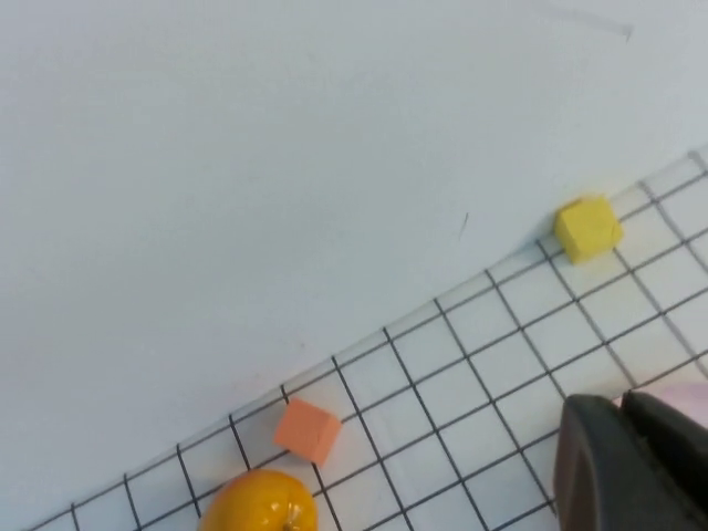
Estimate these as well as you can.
| 3D distance between the fruit at (260, 502) and the surface at (663, 340) | 331mm |
| lens-to-fruit at (260, 502) distance | 467mm |
| the surface at (479, 402) distance from viewpoint | 541mm |
| farther target (the surface at (579, 155), the surface at (617, 218)) | the surface at (617, 218) |
